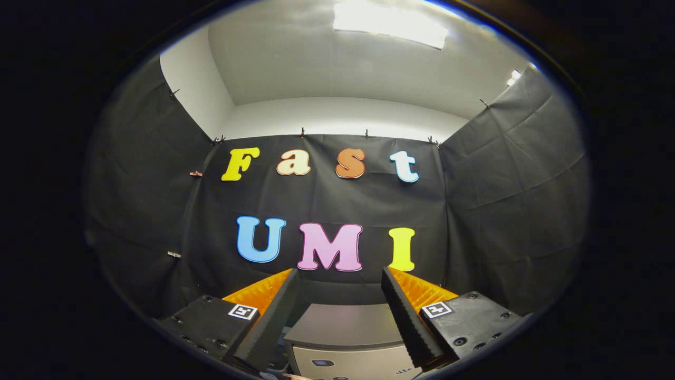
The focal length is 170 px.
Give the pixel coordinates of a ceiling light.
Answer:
(391, 21)

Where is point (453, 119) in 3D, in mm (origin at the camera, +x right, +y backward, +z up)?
(1988, -2289, 1588)

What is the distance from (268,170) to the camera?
1125 mm

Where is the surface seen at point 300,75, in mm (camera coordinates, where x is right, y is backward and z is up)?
(-599, -1845, 2010)

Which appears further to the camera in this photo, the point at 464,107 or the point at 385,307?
the point at 464,107

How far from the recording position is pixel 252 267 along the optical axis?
83.4 cm

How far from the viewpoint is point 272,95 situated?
216.9 centimetres

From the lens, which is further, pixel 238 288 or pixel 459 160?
pixel 459 160

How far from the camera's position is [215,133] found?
1.89m

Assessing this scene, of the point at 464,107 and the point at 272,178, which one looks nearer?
the point at 272,178

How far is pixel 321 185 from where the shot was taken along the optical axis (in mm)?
1086

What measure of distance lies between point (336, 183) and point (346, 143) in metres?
0.40

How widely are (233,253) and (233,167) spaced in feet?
2.42

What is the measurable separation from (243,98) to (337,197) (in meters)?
2.73

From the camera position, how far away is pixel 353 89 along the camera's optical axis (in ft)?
7.00

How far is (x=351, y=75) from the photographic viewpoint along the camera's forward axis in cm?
187.1

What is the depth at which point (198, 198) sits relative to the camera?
1.00 metres

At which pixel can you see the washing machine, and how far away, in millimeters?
(348, 324), 364 millimeters

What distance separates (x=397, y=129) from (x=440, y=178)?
1.27m
